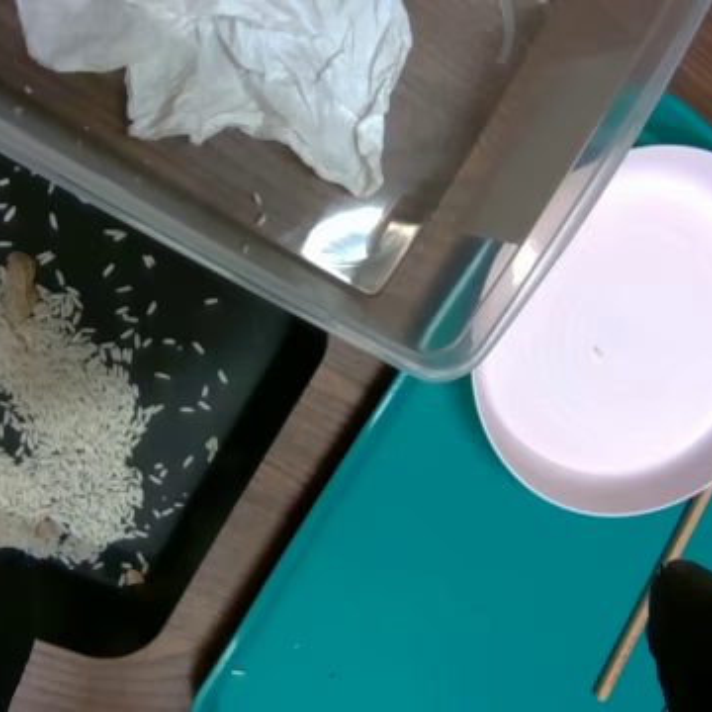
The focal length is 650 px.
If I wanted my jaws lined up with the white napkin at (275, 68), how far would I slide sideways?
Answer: 2.8 cm left
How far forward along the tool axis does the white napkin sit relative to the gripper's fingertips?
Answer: 21.7 cm
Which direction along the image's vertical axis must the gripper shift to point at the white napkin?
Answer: up
